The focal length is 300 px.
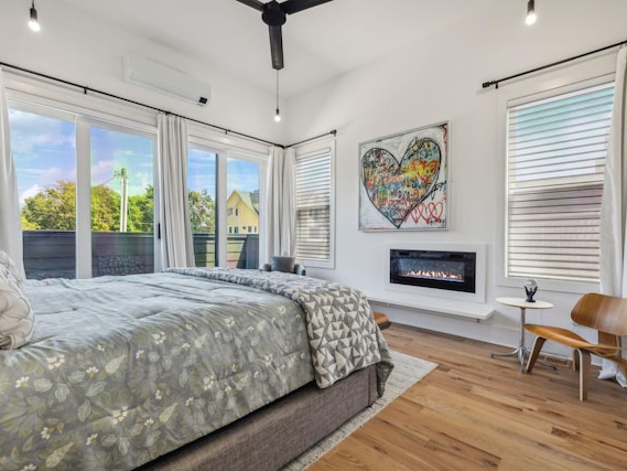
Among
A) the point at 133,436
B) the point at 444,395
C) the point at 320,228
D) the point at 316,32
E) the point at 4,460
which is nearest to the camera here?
the point at 4,460

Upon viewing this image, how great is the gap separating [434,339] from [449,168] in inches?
72.6

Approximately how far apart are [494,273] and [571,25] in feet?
7.47

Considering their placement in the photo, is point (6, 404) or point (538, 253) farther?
point (538, 253)

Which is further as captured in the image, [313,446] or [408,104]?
[408,104]

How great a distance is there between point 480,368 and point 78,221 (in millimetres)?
4003

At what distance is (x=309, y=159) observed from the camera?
15.8 feet

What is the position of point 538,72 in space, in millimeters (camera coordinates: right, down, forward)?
(2069, -1500, 2785)

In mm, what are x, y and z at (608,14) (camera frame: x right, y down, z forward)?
(2421, -1805, 2479)

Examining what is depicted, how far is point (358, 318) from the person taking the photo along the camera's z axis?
5.77ft

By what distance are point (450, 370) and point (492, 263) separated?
1219 millimetres

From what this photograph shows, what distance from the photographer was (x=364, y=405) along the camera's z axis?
184 centimetres

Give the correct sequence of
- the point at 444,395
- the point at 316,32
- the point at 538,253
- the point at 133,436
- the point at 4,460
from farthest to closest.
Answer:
the point at 316,32 > the point at 538,253 > the point at 444,395 > the point at 133,436 > the point at 4,460

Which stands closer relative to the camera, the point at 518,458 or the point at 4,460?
the point at 4,460

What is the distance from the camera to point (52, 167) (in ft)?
9.77

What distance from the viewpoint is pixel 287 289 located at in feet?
5.36

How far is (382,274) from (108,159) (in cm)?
344

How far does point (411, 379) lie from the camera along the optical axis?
2.28 m

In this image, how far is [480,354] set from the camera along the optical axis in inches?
109

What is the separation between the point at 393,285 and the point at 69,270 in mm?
3539

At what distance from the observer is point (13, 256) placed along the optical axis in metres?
2.58

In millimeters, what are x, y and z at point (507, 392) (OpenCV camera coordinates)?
(1352, 1089, 2110)

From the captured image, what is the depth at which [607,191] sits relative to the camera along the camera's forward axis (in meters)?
2.36
